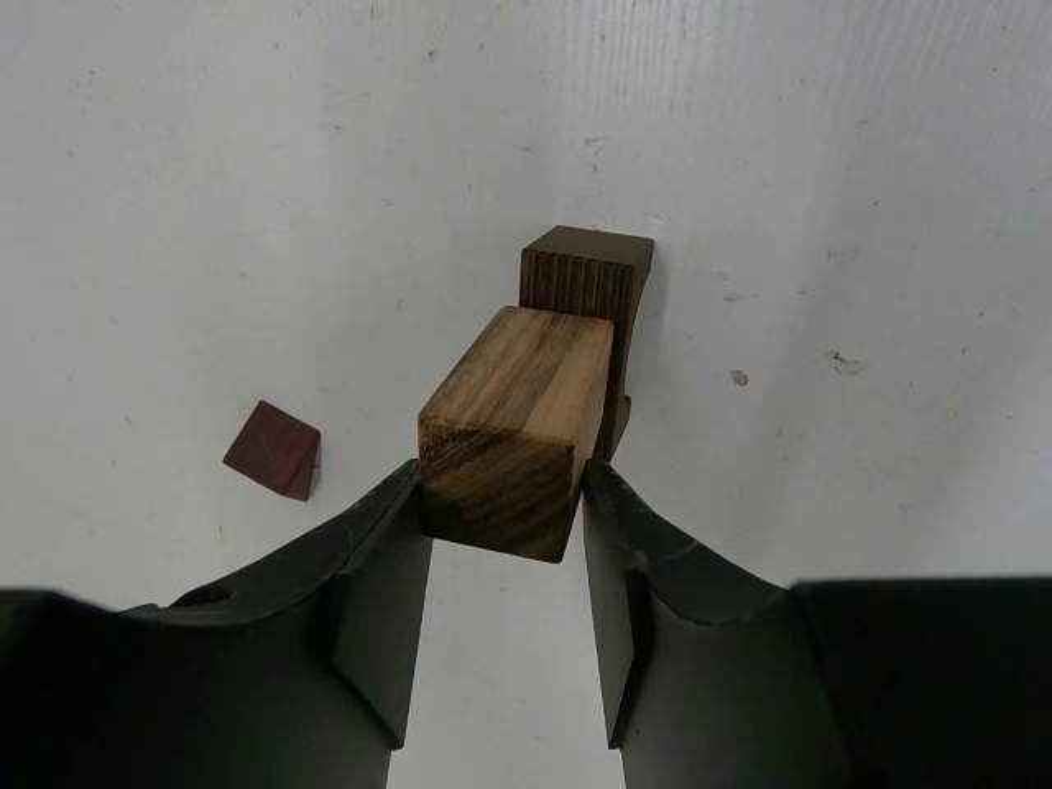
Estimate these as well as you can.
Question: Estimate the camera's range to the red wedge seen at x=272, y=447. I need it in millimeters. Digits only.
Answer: 256

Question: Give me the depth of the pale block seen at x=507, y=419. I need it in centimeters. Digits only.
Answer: 11.9

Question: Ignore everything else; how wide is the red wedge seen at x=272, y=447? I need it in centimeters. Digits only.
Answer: 3.4

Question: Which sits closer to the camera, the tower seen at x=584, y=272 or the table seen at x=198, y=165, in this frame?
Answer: tower

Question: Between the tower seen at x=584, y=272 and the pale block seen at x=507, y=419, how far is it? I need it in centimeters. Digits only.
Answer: 5.7

